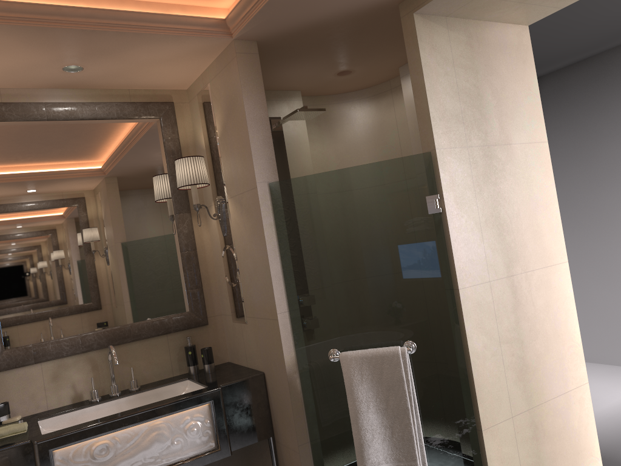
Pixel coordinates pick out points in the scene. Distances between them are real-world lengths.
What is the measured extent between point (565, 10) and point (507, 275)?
187 cm

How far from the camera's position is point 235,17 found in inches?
96.6

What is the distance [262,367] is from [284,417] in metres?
0.28

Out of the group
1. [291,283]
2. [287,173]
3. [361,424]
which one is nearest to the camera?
[361,424]

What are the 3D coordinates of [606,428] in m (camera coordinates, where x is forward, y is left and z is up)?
(3.45, -1.90, -1.25)

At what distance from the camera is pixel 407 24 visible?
2.45m

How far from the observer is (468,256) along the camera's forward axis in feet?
8.00

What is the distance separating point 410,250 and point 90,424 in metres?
4.06

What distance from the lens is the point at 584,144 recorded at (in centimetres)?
467

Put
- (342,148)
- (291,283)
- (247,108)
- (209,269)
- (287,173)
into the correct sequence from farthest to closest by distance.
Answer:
(291,283), (342,148), (287,173), (209,269), (247,108)

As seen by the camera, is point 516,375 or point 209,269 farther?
point 209,269

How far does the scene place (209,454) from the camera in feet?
8.31

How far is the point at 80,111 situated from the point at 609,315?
444 centimetres

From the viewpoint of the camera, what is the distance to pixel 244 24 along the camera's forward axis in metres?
2.45

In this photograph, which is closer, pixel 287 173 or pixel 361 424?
pixel 361 424

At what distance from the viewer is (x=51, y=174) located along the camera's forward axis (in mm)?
2788

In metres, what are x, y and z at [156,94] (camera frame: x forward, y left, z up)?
(3.12, 0.90, 0.80)

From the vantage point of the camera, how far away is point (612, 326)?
15.3 ft

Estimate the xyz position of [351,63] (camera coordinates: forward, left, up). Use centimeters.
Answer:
(323, -25, 102)

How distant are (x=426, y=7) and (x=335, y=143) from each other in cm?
155

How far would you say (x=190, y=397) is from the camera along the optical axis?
251 centimetres

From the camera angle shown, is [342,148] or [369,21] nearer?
[369,21]

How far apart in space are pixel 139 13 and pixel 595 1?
269 cm
